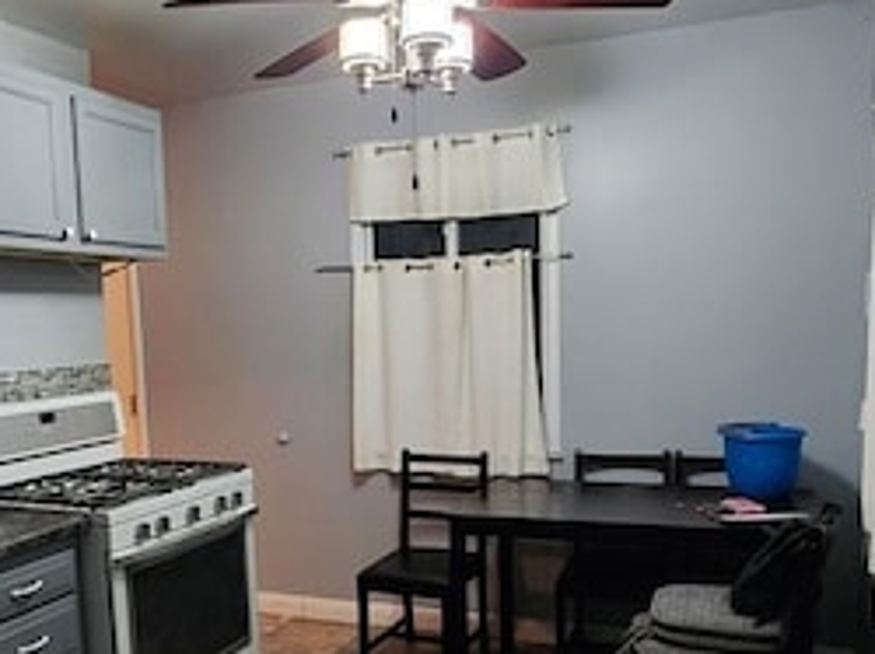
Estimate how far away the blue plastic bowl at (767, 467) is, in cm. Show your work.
Edges: (717, 432), (806, 432)
Physical size ≈ 31.2 cm
Size in the image = 806 − 717 = 89 px
Focal length ≈ 950 px
Distance from the camera = focal length × physical size ÷ size in the image = 950 × 31.2 ÷ 89 = 333.0 cm
